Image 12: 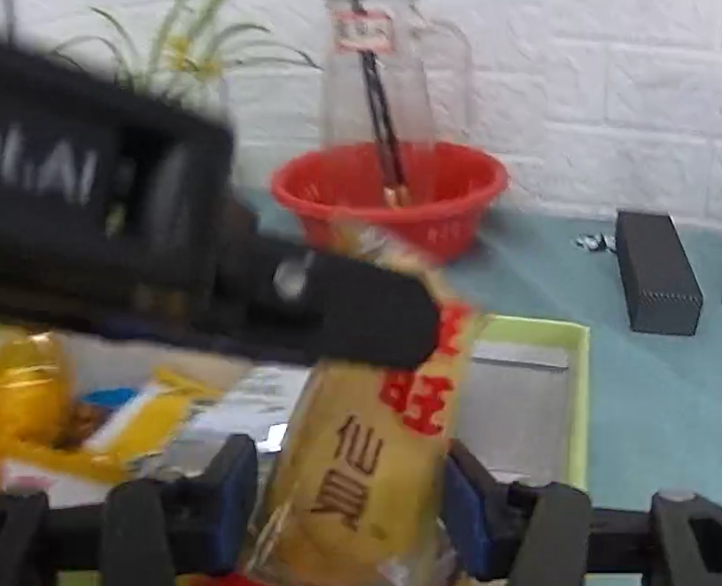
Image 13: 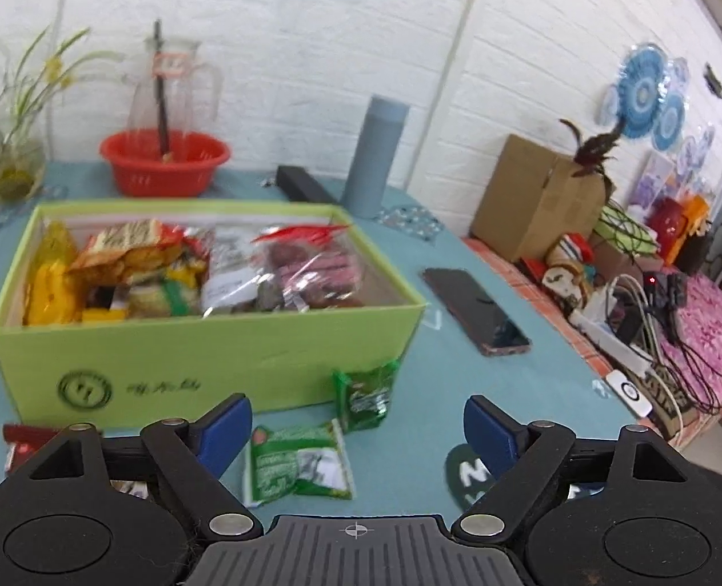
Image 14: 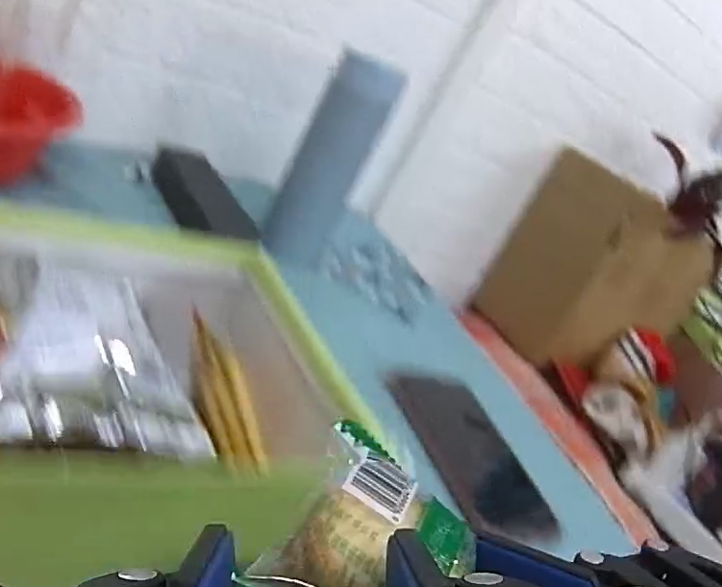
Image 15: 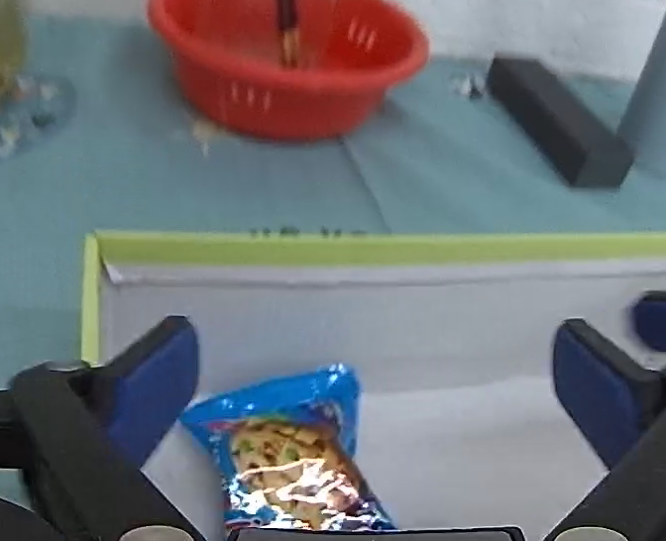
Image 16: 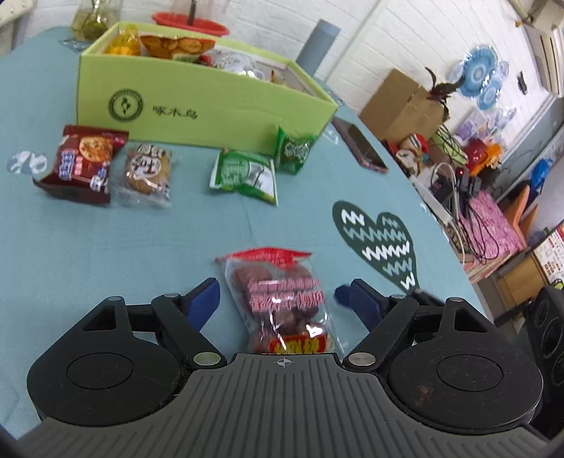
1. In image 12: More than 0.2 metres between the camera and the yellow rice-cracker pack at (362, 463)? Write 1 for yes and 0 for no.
0
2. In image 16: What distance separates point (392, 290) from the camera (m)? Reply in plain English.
It's roughly 0.273 metres from the lens.
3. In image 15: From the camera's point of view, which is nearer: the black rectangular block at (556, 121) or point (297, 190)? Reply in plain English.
Point (297, 190) is nearer the lens.
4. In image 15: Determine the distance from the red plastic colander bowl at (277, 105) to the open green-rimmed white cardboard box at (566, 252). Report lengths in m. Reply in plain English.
Close to 0.209 metres.
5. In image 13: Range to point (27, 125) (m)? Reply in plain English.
Point (27, 125) sits about 0.396 metres away.
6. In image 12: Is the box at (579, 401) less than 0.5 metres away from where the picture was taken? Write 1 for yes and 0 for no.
1
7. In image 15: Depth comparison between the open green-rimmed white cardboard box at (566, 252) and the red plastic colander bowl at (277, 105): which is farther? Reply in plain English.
Looks like the red plastic colander bowl.
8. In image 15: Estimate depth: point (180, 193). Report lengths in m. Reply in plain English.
Roughly 0.410 metres.
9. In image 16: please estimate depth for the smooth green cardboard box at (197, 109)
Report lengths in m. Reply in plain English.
The camera is 0.233 metres from the smooth green cardboard box at (197, 109).
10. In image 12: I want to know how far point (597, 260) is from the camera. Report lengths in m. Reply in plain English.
Estimated at 0.515 metres.
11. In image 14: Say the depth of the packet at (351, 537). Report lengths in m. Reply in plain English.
Approximately 0.144 metres.
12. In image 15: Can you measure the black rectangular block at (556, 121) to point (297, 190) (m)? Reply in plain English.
~0.210 metres
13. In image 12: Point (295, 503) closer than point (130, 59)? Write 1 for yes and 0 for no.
1
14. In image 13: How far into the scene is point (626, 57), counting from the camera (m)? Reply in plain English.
Around 0.850 metres.
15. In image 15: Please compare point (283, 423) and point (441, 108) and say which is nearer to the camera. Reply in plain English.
That would be point (283, 423).
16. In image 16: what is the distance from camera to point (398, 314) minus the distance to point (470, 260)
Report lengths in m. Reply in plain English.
Around -0.621 metres, I think.
